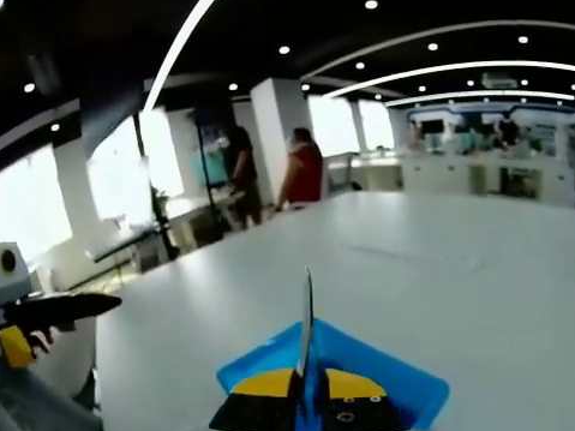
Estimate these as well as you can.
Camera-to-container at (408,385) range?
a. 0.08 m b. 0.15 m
b
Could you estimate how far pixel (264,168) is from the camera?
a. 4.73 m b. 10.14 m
a
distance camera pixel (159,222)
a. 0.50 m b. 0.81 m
b
